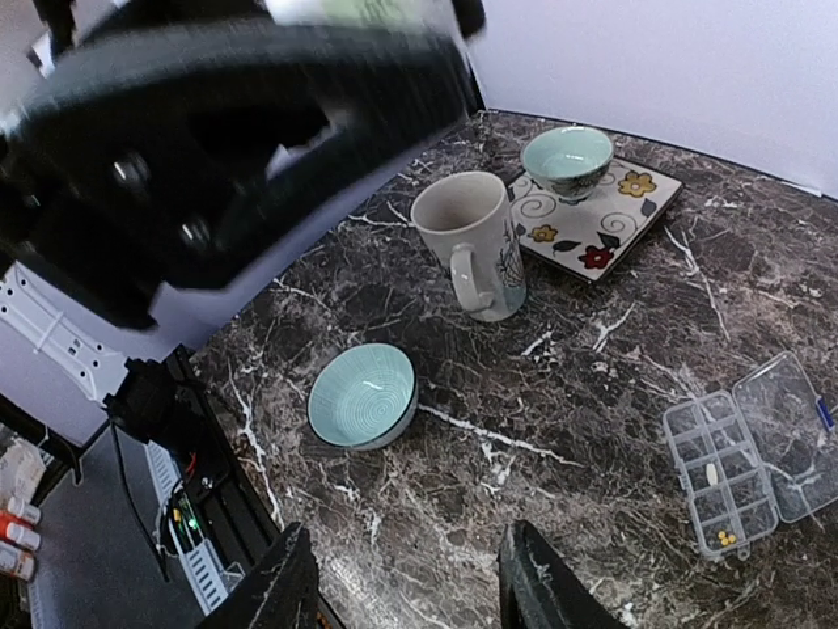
Seen from the wrist camera, the mug at (485, 241) is offset from the fingertips by 0.07 metres to the right.
The along-axis distance from the fingertips to the mug at (485, 241) works out to 0.31 metres.
